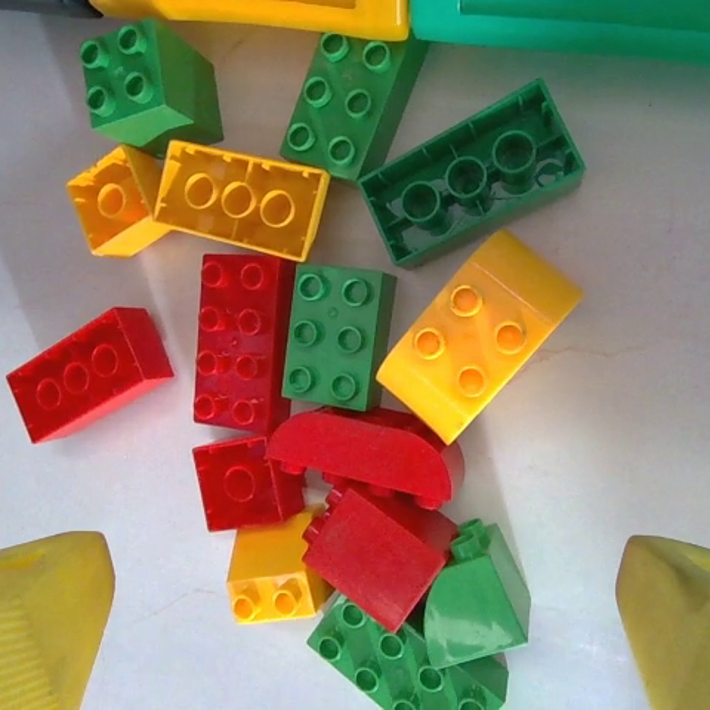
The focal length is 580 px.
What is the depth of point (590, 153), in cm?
19.0
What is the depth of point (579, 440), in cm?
19.5
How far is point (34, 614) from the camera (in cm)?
7.4
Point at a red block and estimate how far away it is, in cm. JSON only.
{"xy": [113, 361], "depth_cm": 22.7}
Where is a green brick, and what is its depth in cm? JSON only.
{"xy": [339, 329], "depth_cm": 19.8}
